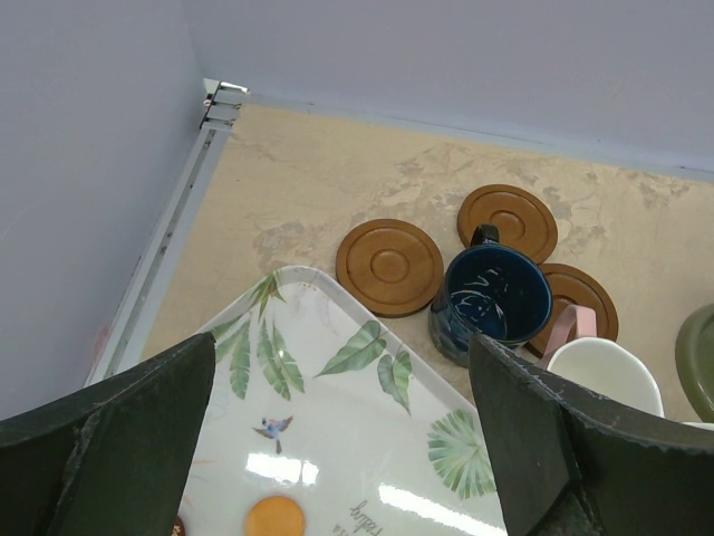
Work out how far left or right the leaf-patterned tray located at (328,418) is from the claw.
left: 22 millimetres
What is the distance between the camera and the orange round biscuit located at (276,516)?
roughly 328 millimetres
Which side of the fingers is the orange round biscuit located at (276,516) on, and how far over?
left: 59 millimetres
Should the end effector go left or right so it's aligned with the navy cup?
right
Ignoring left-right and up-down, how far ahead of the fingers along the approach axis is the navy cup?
roughly 173 millimetres
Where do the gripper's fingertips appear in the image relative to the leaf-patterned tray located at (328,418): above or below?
above
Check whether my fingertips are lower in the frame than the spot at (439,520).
no
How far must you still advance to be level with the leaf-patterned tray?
roughly 73 millimetres
